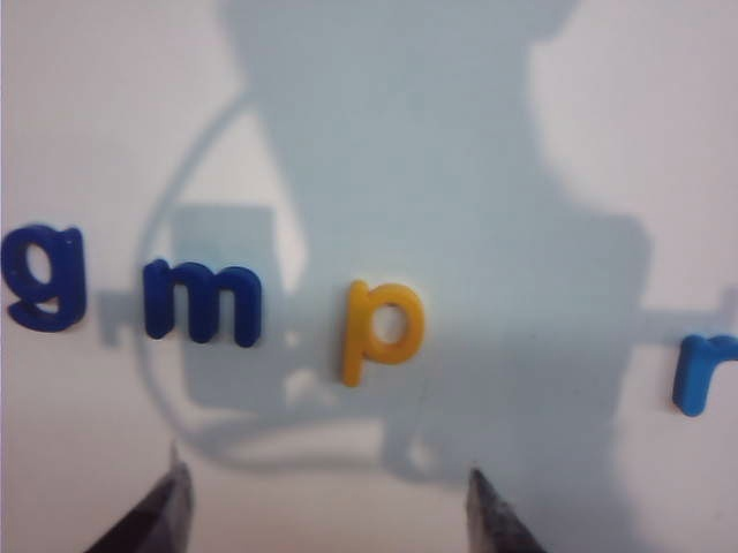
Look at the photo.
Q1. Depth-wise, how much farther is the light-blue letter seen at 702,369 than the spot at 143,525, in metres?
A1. 0.069

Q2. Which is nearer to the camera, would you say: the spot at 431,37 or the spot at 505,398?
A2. spot at 431,37

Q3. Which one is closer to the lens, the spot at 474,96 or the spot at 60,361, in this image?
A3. spot at 474,96

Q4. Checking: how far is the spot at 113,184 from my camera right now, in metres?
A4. 0.152

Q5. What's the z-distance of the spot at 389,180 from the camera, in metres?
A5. 0.146

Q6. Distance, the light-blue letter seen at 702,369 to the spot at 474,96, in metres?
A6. 0.099

